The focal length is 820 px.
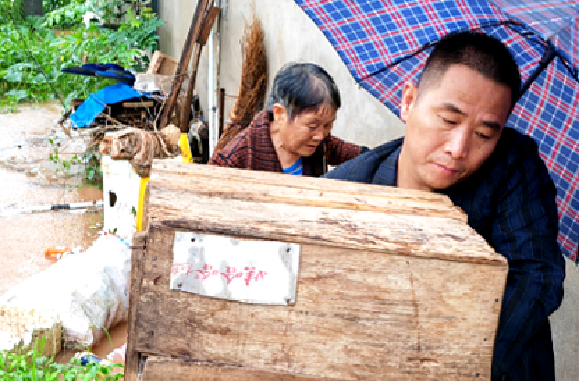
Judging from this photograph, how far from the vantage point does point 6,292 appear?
4.50 metres

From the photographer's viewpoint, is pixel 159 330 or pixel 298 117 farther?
pixel 298 117

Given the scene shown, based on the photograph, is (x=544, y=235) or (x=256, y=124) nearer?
(x=544, y=235)

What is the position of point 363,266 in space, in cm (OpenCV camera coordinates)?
(12, 13, 134)

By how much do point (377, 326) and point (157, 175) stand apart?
562 millimetres

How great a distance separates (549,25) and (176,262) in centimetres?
78

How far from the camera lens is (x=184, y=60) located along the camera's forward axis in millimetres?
7164

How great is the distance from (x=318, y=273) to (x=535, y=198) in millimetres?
611

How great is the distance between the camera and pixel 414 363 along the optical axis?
1.37 meters

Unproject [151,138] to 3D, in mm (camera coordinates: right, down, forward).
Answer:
(-865, -319, 5235)

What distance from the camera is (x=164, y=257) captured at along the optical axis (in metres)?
1.33

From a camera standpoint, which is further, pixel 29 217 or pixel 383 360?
pixel 29 217

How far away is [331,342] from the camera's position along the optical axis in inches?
53.9

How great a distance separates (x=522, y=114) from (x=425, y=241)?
3.19ft

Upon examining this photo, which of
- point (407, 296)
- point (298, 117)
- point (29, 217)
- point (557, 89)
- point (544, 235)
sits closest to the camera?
point (407, 296)

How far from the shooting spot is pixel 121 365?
3.57m

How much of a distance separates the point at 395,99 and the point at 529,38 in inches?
16.1

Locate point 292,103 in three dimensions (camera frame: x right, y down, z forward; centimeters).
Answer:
(1, -30, 292)

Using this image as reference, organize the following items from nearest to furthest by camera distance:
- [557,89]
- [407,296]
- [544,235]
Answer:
[407,296], [544,235], [557,89]

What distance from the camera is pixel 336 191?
1.64 metres

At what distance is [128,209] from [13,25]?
28.1ft

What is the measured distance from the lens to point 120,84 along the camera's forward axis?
7.18 meters

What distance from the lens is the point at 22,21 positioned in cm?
1327
